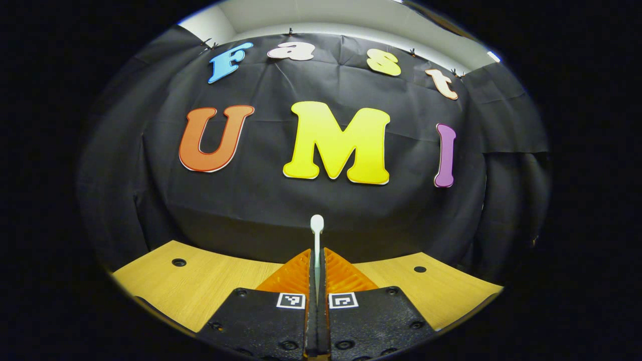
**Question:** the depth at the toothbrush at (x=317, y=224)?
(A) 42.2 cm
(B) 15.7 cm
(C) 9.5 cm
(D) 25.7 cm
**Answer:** B

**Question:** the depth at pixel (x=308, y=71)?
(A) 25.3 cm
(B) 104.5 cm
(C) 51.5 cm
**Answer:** C

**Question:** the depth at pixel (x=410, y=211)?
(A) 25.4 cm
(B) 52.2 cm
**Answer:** B

